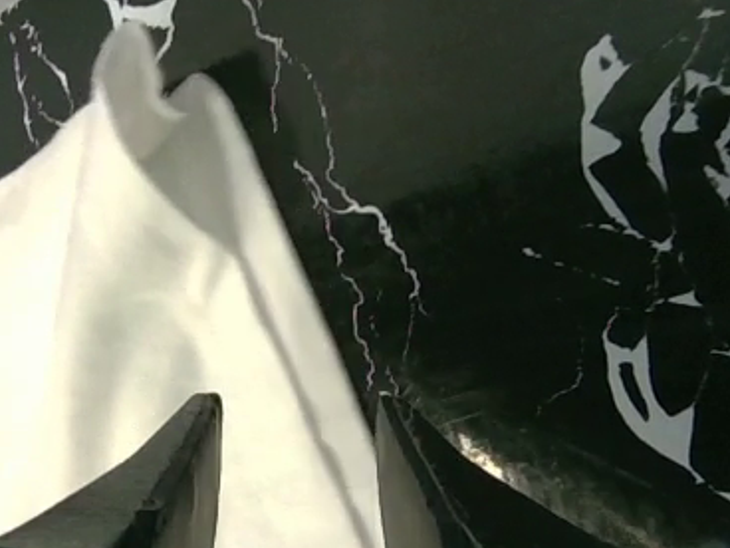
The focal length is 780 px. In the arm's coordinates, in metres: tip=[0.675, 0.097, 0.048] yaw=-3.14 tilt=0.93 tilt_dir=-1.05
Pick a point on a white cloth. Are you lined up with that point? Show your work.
White cloth: pixel (114, 282)
Spot straight below the gripper: (374, 386)
Gap right in the image: about -0.072 m
Gap up in the image: about 0.022 m
Image right, in the arm's axes = (cos(yaw), sin(yaw)) = (cos(-3.14), sin(-3.14)) = (-1.000, -0.002)
Image up, in the arm's axes = (-sin(yaw), cos(yaw)) = (0.002, -1.000)
Move = gap right * image right + gap up * image up = -0.072 * (-1.000, -0.002) + 0.022 * (0.002, -1.000) = (0.072, -0.022) m
Goal = tip + move = (0.675, 0.097) + (0.072, -0.022) = (0.747, 0.075) m
Distance to move = sqrt(0.072^2 + (-0.022)^2) = 0.075 m
Lined up (within 0.02 m)? 0.075 >= 0.02, so no
